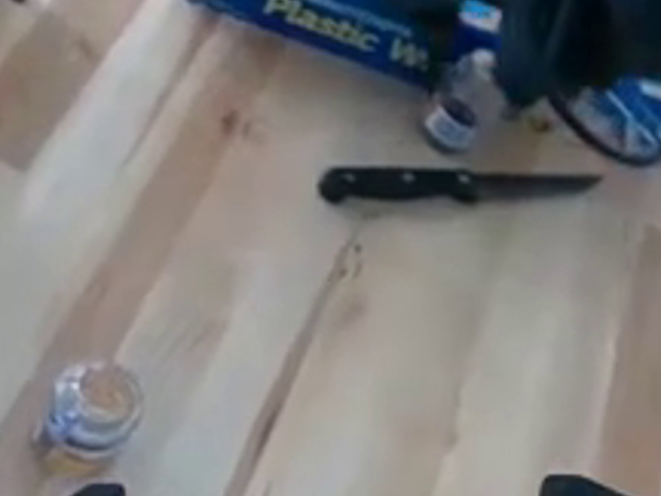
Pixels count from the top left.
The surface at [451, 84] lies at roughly sixty-two centimetres from the camera.
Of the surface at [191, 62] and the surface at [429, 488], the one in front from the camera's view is the surface at [429, 488].
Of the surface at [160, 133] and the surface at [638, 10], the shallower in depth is the surface at [638, 10].
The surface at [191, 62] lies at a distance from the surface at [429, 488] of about twenty-eight centimetres.
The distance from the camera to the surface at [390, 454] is fifty-two centimetres.
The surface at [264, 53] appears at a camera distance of sixty-three centimetres.
